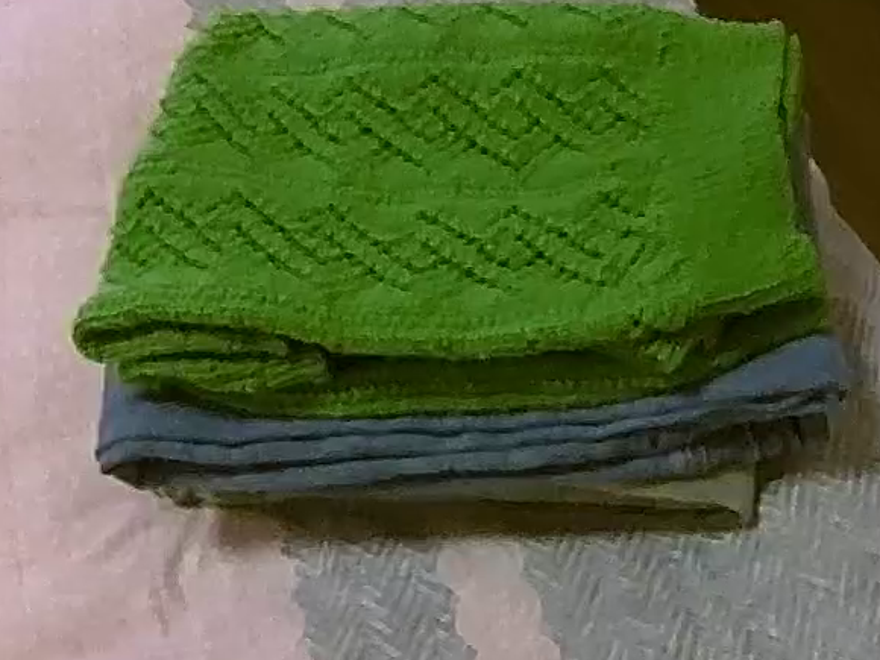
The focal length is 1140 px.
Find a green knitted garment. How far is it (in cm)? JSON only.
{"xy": [433, 204], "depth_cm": 44.8}
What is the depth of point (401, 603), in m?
0.48
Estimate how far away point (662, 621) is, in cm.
46.4
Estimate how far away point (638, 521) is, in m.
0.49
